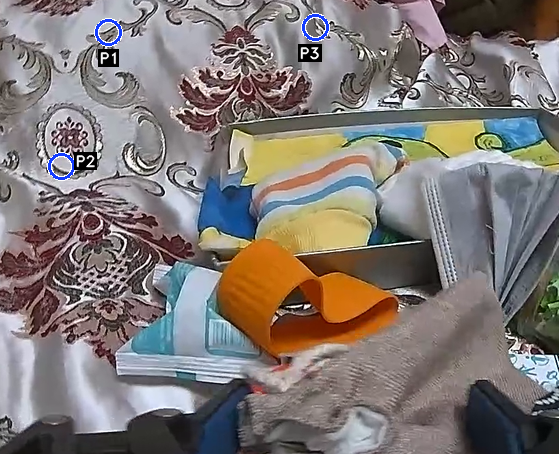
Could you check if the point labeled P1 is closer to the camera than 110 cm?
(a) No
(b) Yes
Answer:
b
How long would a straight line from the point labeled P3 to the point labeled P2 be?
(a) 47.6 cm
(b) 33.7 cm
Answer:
b
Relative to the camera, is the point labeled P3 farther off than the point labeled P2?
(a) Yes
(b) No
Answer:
a
